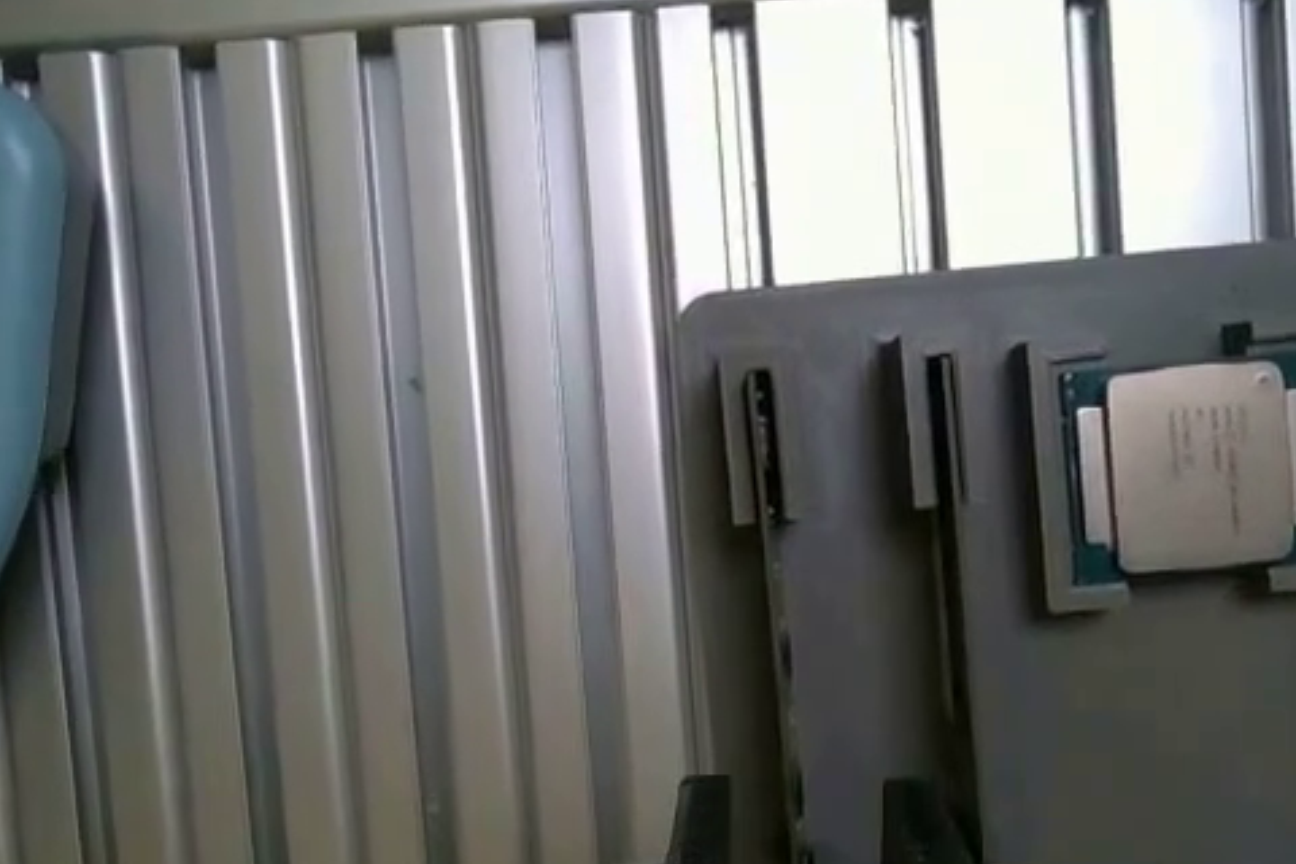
The span of the processor chip @ column 1200, row 454 from edge to edge is thirty-eight millimetres.
